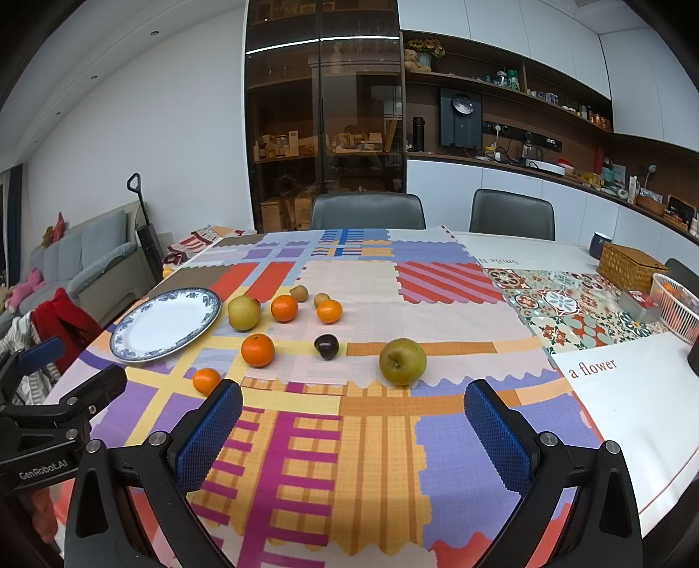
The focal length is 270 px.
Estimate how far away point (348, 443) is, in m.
0.213
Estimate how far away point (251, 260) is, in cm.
59.9
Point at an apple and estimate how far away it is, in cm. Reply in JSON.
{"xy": [402, 361], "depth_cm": 25.4}
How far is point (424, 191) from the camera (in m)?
1.183
